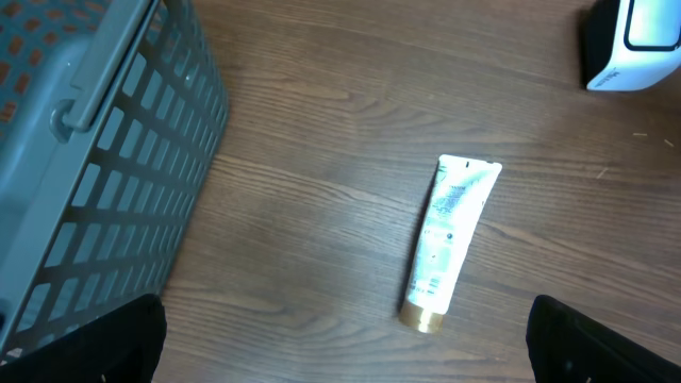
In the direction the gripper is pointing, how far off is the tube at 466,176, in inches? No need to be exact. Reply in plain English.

The remaining forward travel before the fingers are even with the tube at 466,176 is 13 in.

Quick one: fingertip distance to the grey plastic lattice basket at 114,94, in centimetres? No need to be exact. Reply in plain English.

The grey plastic lattice basket at 114,94 is located 18 cm from the end effector's fingertips.

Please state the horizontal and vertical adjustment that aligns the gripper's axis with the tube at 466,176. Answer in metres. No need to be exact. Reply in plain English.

To line the gripper up with the tube at 466,176 in its own frame, it should move 0.15 m right and 0.10 m down.

